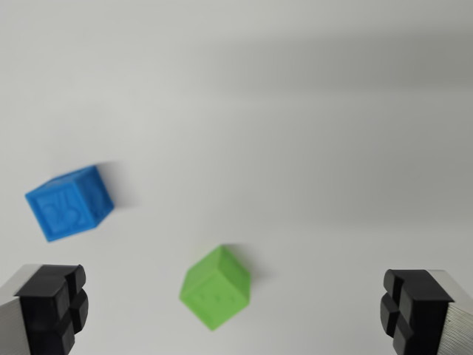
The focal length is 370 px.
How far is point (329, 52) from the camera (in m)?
0.369
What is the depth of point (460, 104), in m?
0.381
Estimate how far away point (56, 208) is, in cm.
36.9
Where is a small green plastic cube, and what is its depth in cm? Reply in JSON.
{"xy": [215, 287], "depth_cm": 38.6}
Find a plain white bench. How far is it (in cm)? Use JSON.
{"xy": [295, 111], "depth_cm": 38.5}
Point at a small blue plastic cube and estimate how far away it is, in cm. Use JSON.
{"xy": [69, 203], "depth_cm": 36.7}
